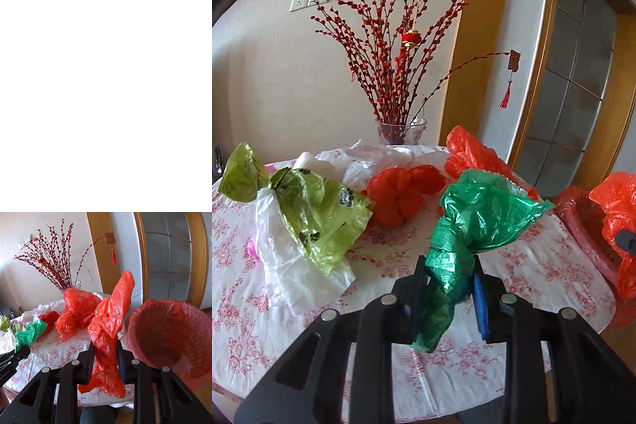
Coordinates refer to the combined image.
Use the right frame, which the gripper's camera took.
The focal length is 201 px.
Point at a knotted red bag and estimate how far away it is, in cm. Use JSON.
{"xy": [398, 199], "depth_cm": 20.4}
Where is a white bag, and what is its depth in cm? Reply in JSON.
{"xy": [280, 271], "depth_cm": 12.4}
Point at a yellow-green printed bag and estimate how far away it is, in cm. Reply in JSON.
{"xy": [320, 215], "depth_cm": 15.4}
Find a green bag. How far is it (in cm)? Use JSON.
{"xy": [476, 222], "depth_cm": 11.6}
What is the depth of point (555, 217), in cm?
29.5
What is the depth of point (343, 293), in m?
0.147
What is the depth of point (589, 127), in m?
1.249
